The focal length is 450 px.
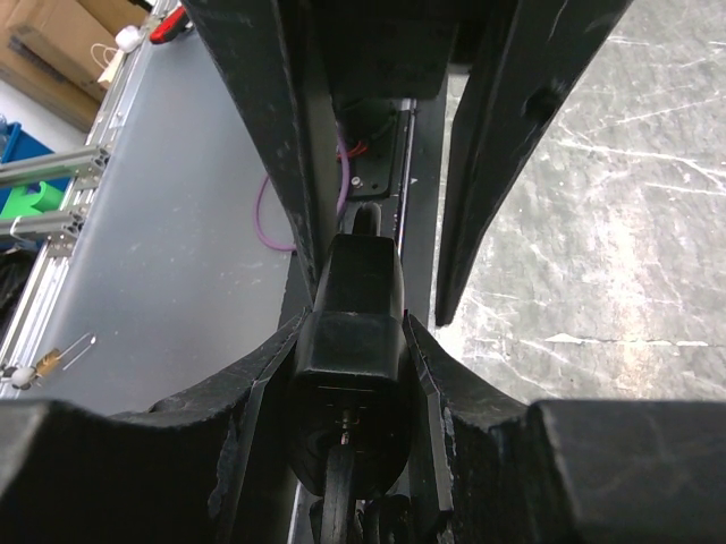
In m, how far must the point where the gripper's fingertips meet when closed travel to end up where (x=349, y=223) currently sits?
0.337

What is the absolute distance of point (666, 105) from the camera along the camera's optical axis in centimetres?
40.6

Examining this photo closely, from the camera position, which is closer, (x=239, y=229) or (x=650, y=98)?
(x=650, y=98)

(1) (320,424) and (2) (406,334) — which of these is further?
(2) (406,334)

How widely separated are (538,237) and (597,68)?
19.7 cm

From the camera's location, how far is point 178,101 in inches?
27.56

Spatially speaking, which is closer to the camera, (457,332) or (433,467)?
(433,467)

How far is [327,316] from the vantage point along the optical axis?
0.316 feet

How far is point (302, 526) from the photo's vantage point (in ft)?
1.233

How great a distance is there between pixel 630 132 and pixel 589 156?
0.042 m

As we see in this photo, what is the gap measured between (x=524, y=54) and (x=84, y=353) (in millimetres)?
630

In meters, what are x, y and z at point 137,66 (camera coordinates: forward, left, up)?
(0.792, 0.419, 0.365)

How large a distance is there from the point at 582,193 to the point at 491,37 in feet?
1.154

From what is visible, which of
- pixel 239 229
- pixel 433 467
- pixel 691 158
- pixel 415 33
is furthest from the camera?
pixel 239 229

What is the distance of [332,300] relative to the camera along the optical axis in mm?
100

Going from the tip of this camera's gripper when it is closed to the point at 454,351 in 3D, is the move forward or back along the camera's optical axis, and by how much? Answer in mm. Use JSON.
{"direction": "forward", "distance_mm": 242}

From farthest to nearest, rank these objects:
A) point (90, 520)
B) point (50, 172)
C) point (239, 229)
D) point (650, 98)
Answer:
point (50, 172) → point (239, 229) → point (650, 98) → point (90, 520)

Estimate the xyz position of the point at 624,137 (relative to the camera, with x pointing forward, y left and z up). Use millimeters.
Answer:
(410, -235, 122)

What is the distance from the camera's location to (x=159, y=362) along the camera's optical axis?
506 millimetres

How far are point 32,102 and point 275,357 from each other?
254.7 cm

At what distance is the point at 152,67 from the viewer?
0.774m

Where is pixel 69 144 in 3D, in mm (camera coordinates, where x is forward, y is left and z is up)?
(2139, 1461, 607)

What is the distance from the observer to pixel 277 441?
0.318 feet

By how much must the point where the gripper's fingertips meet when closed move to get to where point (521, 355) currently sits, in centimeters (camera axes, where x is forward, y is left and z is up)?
(22.1, -13.0, -5.3)

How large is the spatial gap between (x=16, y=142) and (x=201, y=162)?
1.476 m

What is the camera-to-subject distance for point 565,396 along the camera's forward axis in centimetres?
34.6

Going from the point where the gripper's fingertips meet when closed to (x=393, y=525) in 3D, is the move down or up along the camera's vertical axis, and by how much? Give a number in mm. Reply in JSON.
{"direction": "down", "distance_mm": 34}
